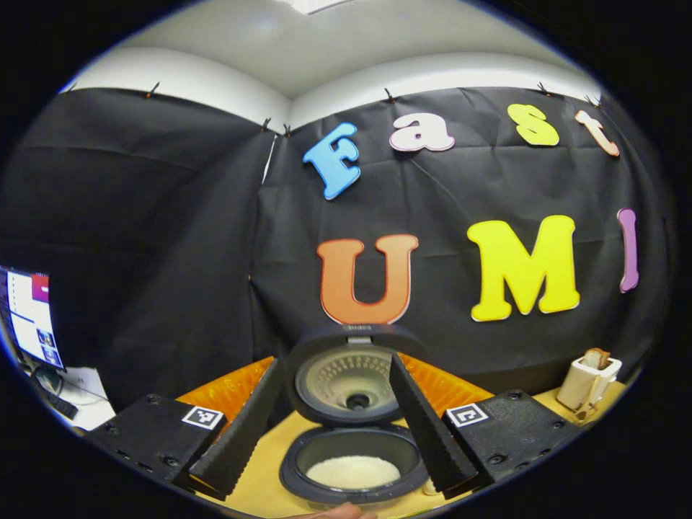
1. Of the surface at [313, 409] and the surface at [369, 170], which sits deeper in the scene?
the surface at [369, 170]
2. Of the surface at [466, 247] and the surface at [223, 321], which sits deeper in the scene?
the surface at [223, 321]
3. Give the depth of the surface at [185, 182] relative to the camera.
roughly 0.628 metres
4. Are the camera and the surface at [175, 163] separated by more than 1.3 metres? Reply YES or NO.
NO
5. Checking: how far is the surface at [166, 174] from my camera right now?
roughly 0.560 metres
